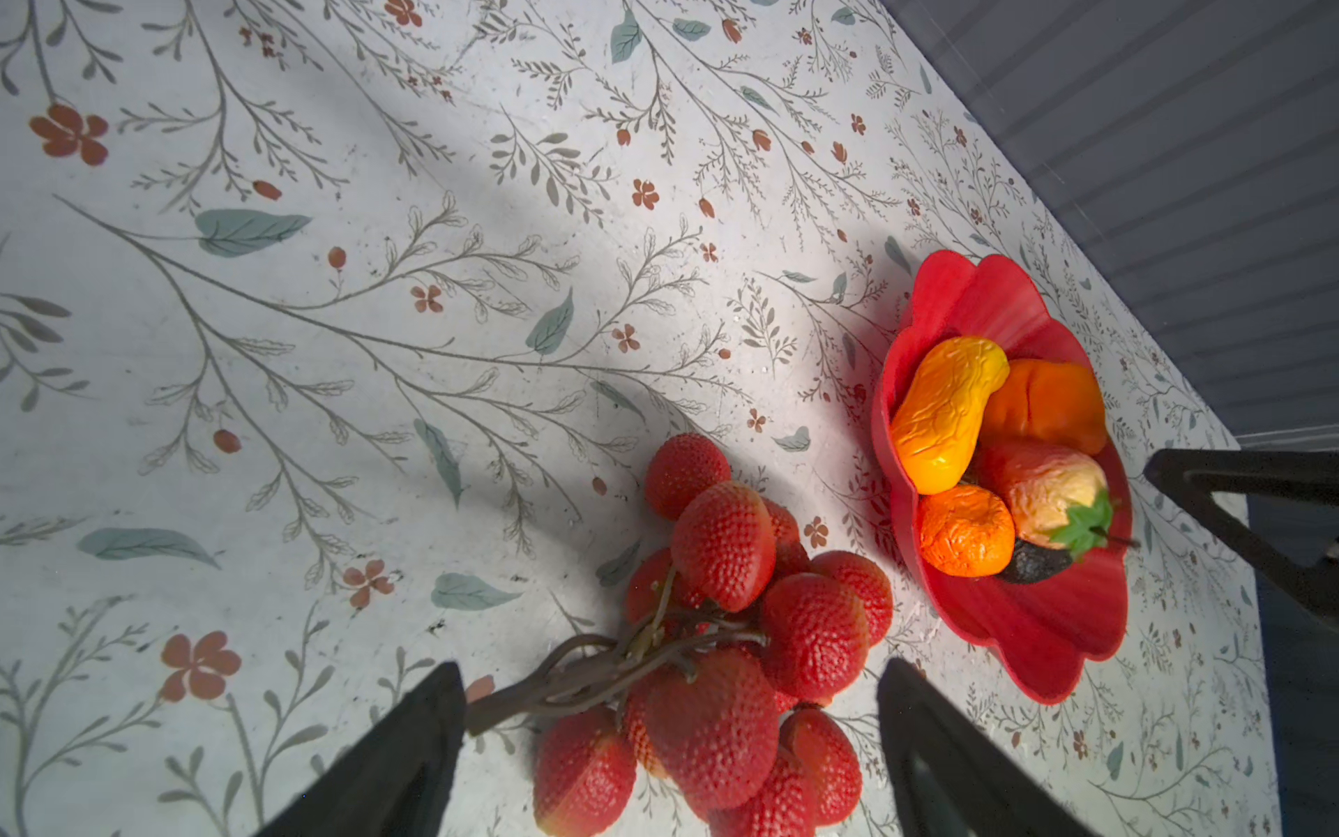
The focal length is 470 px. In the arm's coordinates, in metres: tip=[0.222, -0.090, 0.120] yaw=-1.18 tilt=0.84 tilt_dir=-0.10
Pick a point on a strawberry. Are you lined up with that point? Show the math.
Strawberry: pixel (722, 545)
Where the gripper would land, going straight down: (537, 622)
Error right in the picture: about 0.038 m
Error up in the picture: about 0.027 m
Picture right, in the arm's axes = (cos(yaw), sin(yaw)) = (cos(-1.18), sin(-1.18)) = (0.381, -0.925)
Picture up, in the arm's axes = (-sin(yaw), cos(yaw)) = (0.925, 0.381)
Move = error right * picture right + error up * picture up = 0.038 * (0.381, -0.925) + 0.027 * (0.925, 0.381) = (0.039, -0.025) m
New position = tip + move = (0.222, -0.090) + (0.039, -0.025) = (0.261, -0.115) m
Length of the move = sqrt(0.039^2 + (-0.025)^2) = 0.046 m
Lined up (within 0.02 m)? 0.046 >= 0.02, so no
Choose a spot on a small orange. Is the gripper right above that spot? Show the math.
Small orange: pixel (964, 521)
Where the gripper would land, going straight down: (537, 622)
Error right in the picture: about 0.226 m
Error up in the picture: about 0.039 m
Picture right, in the arm's axes = (cos(yaw), sin(yaw)) = (cos(-1.18), sin(-1.18)) = (0.381, -0.925)
Picture up, in the arm's axes = (-sin(yaw), cos(yaw)) = (0.925, 0.381)
Move = error right * picture right + error up * picture up = 0.226 * (0.381, -0.925) + 0.039 * (0.925, 0.381) = (0.122, -0.194) m
New position = tip + move = (0.222, -0.090) + (0.122, -0.194) = (0.344, -0.284) m
Length of the move = sqrt(0.122^2 + (-0.194)^2) = 0.229 m
Lined up (within 0.02 m)? 0.229 >= 0.02, so no
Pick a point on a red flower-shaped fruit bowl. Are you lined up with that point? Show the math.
Red flower-shaped fruit bowl: pixel (1048, 626)
Where the gripper would land, going straight down: (537, 622)
Error right in the picture: about 0.308 m
Error up in the picture: about -0.020 m
Picture right, in the arm's axes = (cos(yaw), sin(yaw)) = (cos(-1.18), sin(-1.18)) = (0.381, -0.925)
Picture up, in the arm's axes = (-sin(yaw), cos(yaw)) = (0.925, 0.381)
Move = error right * picture right + error up * picture up = 0.308 * (0.381, -0.925) + (-0.020) * (0.925, 0.381) = (0.099, -0.293) m
New position = tip + move = (0.222, -0.090) + (0.099, -0.293) = (0.321, -0.383) m
Length of the move = sqrt(0.099^2 + (-0.293)^2) = 0.309 m
Lined up (within 0.02 m)? 0.309 >= 0.02, so no
